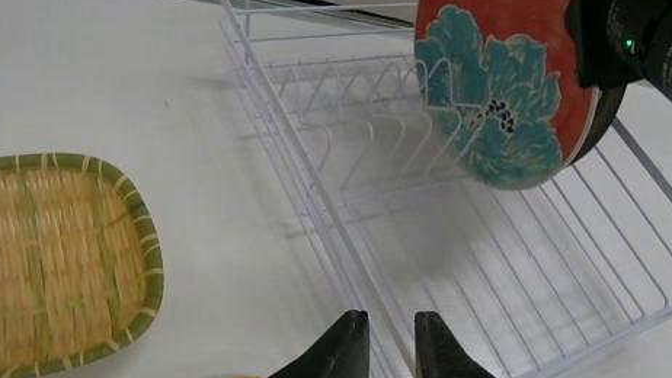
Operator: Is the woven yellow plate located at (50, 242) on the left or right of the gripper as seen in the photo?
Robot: With the gripper as reference, the woven yellow plate located at (50, 242) sits to the left.
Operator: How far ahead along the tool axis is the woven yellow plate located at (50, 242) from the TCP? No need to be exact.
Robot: Projected onto the approach axis, the distance from the fingertips to the woven yellow plate located at (50, 242) comes to 178 mm.
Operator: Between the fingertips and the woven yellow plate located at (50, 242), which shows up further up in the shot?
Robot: The woven yellow plate located at (50, 242) is further up in the shot.
